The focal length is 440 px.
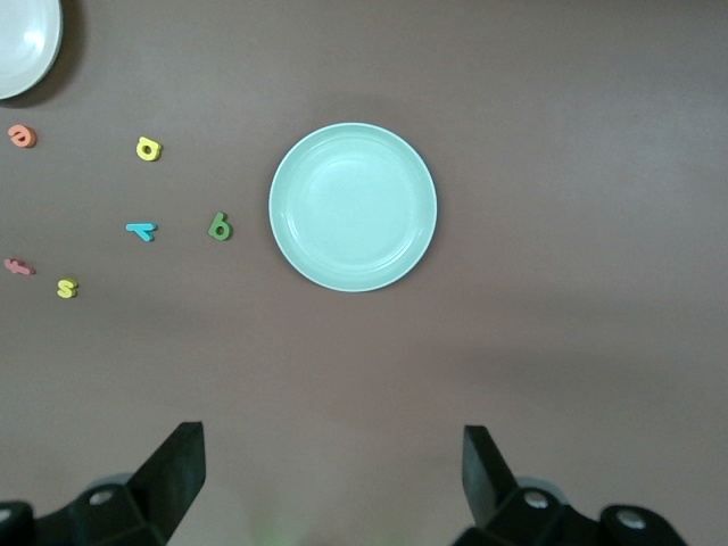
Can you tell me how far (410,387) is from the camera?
0.593 meters

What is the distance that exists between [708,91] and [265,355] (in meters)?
0.623

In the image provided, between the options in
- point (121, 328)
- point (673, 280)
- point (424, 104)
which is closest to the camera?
point (424, 104)

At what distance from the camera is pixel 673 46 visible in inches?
19.35

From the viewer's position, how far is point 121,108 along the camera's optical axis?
52.9cm

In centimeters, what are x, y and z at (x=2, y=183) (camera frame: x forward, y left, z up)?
(55.4, 46.3, 11.6)

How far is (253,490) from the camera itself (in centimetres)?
63.9

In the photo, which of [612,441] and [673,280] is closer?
[673,280]

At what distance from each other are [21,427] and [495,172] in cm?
74.8

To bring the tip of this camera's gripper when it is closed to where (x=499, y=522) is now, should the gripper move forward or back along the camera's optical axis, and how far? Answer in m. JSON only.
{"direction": "back", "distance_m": 0.066}

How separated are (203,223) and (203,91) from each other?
0.518ft

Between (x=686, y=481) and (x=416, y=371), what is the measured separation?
410 mm

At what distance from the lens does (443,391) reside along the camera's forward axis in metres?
0.592

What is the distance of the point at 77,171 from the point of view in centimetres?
54.7

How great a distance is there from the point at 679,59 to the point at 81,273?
2.545ft

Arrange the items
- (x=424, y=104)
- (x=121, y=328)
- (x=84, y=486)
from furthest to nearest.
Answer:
(x=84, y=486)
(x=121, y=328)
(x=424, y=104)

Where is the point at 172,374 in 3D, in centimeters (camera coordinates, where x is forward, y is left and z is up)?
(60.5, 26.8, -13.8)

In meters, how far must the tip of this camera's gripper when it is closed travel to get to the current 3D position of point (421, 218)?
0.394

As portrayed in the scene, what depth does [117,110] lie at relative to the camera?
20.85 inches

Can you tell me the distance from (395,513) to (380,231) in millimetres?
413

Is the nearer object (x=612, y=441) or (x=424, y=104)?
(x=424, y=104)

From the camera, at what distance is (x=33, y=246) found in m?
0.571

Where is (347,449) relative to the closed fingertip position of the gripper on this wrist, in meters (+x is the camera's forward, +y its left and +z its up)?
(0.454, 0.016, -0.187)

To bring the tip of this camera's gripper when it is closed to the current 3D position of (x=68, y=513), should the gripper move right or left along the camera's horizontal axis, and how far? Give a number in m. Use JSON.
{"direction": "left", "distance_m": 0.059}

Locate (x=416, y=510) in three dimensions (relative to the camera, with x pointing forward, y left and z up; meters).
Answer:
(0.635, -0.073, -0.342)

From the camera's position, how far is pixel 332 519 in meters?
0.644
